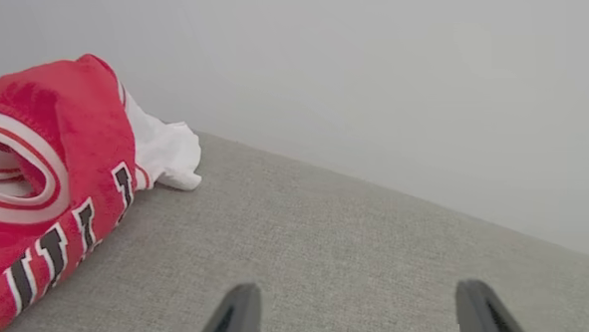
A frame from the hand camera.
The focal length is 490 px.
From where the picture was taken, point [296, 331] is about 26 centimetres away.
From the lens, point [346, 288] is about 30 centimetres away.
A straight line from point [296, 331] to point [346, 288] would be 5 centimetres long.
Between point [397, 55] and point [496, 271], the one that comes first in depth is point [496, 271].
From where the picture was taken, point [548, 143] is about 54 centimetres away.
